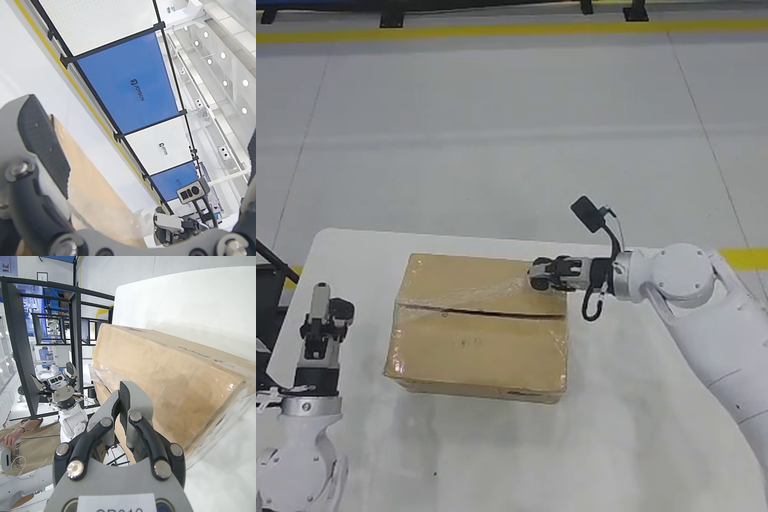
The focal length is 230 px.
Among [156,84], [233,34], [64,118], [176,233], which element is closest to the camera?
[176,233]

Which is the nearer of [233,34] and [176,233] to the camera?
[176,233]

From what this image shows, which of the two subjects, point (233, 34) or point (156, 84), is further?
point (233, 34)

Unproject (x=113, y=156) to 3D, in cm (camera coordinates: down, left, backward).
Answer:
(36.9, 19.1, -307.8)

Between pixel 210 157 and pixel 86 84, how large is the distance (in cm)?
667.6

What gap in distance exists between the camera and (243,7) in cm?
801.8

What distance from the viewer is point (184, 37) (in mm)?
9737

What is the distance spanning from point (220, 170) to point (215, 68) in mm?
4454

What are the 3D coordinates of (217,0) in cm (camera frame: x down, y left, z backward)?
(-555.2, -387.2, -885.1)

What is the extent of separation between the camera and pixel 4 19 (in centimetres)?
163.1

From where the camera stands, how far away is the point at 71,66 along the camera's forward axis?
255.6 cm

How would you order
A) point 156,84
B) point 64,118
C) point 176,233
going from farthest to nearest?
point 156,84
point 64,118
point 176,233

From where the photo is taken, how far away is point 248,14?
7946 mm

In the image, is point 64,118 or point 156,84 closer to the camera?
point 64,118

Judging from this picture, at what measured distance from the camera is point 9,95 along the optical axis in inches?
57.82

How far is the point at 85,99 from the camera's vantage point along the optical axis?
2741 mm

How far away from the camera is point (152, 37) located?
7.725ft

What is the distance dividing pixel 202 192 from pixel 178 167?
389.0 cm

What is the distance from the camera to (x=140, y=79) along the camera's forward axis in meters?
2.752

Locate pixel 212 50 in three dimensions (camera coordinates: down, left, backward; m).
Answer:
(-3.482, -3.808, -9.489)

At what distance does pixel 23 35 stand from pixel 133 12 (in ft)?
3.412

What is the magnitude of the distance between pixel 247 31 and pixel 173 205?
734.9 centimetres

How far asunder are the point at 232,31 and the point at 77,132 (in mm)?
8612
